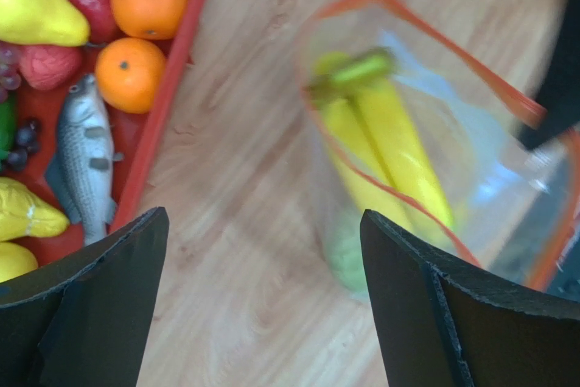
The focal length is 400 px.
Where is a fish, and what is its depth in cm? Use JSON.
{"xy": [78, 174], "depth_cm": 39.6}
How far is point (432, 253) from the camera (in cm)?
10.1
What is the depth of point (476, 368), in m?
0.068
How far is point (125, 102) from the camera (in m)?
0.389
